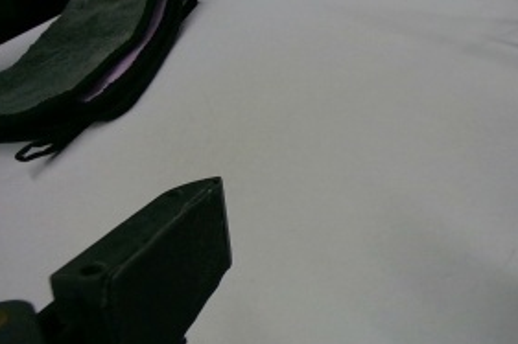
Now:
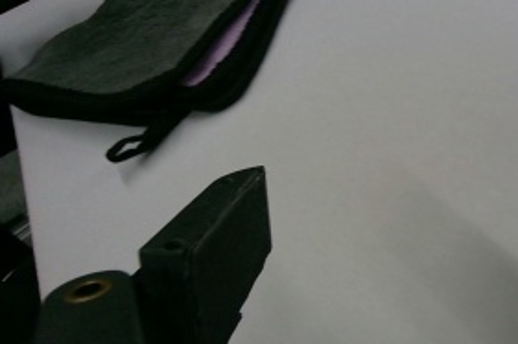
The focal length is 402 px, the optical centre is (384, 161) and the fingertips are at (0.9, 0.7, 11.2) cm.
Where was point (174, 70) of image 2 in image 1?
[72, 91]
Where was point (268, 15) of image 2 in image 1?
[158, 47]
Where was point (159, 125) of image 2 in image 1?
[65, 134]
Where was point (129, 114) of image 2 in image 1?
[41, 130]
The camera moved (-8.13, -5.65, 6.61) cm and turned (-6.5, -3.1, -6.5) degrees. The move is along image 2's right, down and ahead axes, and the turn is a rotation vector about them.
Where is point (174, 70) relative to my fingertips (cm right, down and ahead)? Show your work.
In image 1: (72, 91)
Lens distortion: small
Without the rotation = (72, 91) rotated by (6.5, 3.1, 6.5) degrees = (109, 13)
Parallax in x = 109 - 174 = -65 px
Pixels from centre = 109 - 384 = -275 px
Depth = (focal length * move right - pixels from centre * move ahead) / parallax = (402 * (-8.13) - (-275) * 6.61) / (-65) = (-3268.26 - (-1817.75)) / (-65) = -1450.51 / (-65) = 22.3 cm
Right of the camera: about -11.8 cm
Down from the camera: about -5.1 cm
From the fingertips = (right, down, depth) - fingertips = (-11.8, -5.1, 22.3) - (0.9, 0.7, 11.2) = (-12.7, -5.8, 11.1) cm
Is that point where the fingertips would close? no
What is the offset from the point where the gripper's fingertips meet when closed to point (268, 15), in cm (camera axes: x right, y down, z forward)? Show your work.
In image 1: (158, 47)
Lens distortion: small
Without the rotation = (158, 47) rotated by (6.5, 3.1, 6.5) degrees = (194, -25)
Parallax in x = 194 - 268 = -74 px
Pixels from centre = 194 - 384 = -190 px
Depth = (focal length * move right - pixels from centre * move ahead) / parallax = (402 * (-8.13) - (-190) * 6.61) / (-74) = (-3268.26 - (-1255.9)) / (-74) = -2012.36 / (-74) = 27.2 cm
Right of the camera = (x - centre x) * depth / focal length = (268 - 384) * 27.2 / 402 = -7.8 cm
Down from the camera = (y - centre y) * depth / focal length = (15 - 161) * 27.2 / 402 = -9.9 cm
From the fingertips = (right, down, depth) - fingertips = (-7.8, -9.9, 27.2) - (0.9, 0.7, 11.2) = (-8.7, -10.6, 16.0) cm
Is that point where the fingertips would close? no
